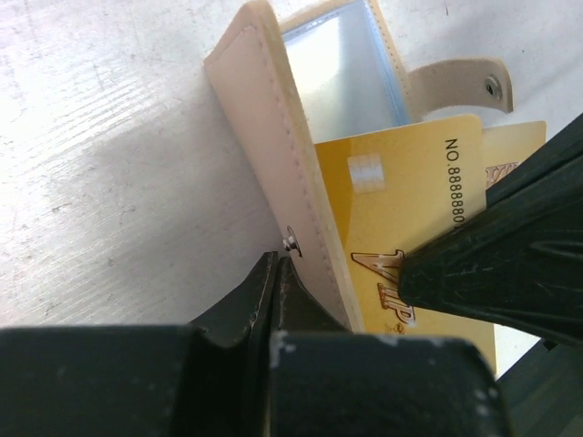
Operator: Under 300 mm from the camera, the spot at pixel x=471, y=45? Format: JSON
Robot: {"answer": true}
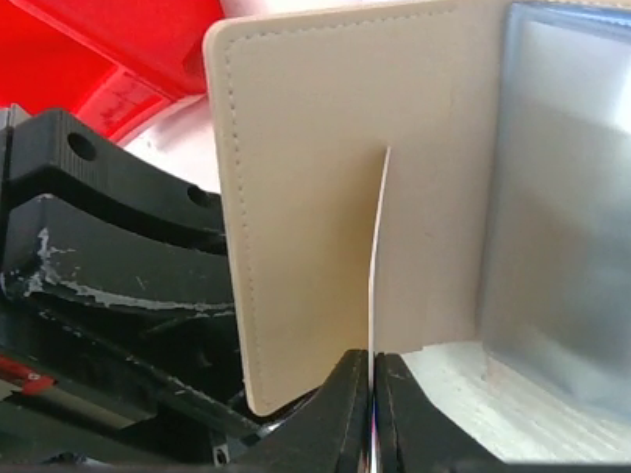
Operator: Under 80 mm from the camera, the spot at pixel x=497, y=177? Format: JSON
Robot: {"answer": false}
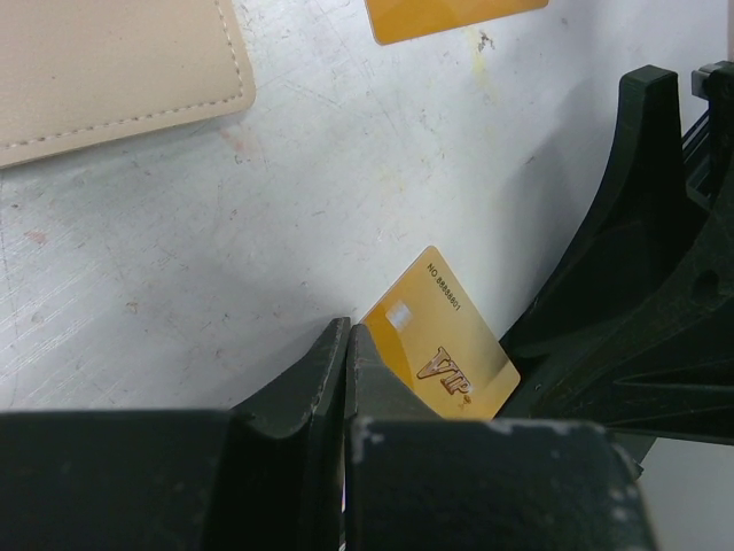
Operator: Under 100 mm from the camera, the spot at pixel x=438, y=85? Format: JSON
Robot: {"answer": false}
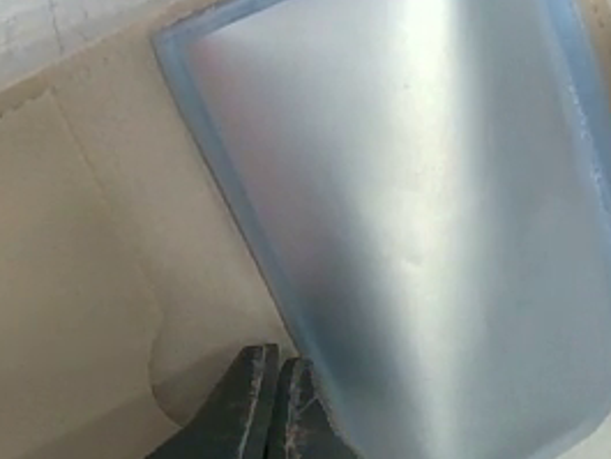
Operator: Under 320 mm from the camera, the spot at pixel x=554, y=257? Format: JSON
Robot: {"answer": true}
